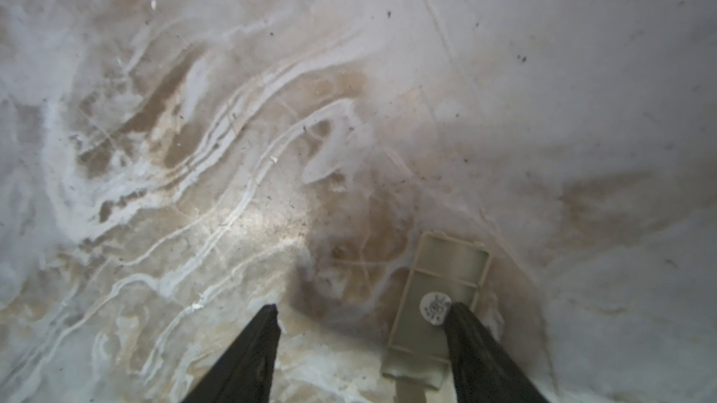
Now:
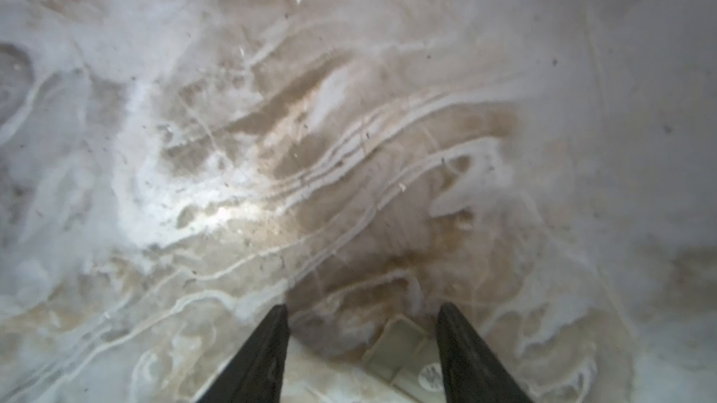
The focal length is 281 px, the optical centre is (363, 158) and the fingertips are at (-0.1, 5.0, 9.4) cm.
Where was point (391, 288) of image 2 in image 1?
[285, 256]
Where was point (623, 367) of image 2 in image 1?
[531, 316]
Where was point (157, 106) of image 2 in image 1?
[66, 120]
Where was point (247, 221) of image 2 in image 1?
[152, 209]
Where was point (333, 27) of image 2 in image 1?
[186, 24]
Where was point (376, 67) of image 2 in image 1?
[228, 52]
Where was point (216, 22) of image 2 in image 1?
[95, 40]
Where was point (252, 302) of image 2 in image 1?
[170, 281]
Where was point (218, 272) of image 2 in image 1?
[138, 257]
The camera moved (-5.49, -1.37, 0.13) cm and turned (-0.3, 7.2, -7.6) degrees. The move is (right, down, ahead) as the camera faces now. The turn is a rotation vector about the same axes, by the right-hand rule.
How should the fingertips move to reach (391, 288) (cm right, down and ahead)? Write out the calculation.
Same point in image 1: (285, 256)
Lens distortion: small
Without the rotation = (285, 256) rotated by (0.3, -7.2, 7.6) degrees = (233, 245)
Shift in x = 233 - 391 = -158 px
Pixels from centre = 233 - 363 = -130 px
Depth = (focal length * move right - pixels from centre * move ahead) / shift = (281 * (-5.49) - (-130) * 0.13) / (-158) = (-1542.69 - (-16.9)) / (-158) = -1525.79 / (-158) = 9.7 cm
Right of the camera: about 1.0 cm
Down from the camera: about 4.1 cm
From the fingertips = (right, down, depth) - fingertips = (1.0, 4.1, 9.7) - (-0.1, 5.0, 9.4) = (1.1, -0.9, 0.3) cm
Between the fingers? maybe
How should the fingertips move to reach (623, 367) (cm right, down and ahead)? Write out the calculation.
Same point in image 1: (531, 316)
Lens distortion: small
Without the rotation = (531, 316) rotated by (0.3, -7.2, 7.6) degrees = (466, 322)
Shift in x = 466 - 623 = -157 px
Pixels from centre = 466 - 363 = 103 px
Depth = (focal length * move right - pixels from centre * move ahead) / shift = (281 * (-5.49) - 103 * 0.13) / (-157) = (-1542.69 - 13.39) / (-157) = -1556.08 / (-157) = 9.9 cm
Right of the camera: about 9.1 cm
Down from the camera: about 6.9 cm
From the fingertips = (right, down, depth) - fingertips = (9.1, 6.9, 9.9) - (-0.1, 5.0, 9.4) = (9.2, 1.9, 0.5) cm
Between the fingers? no
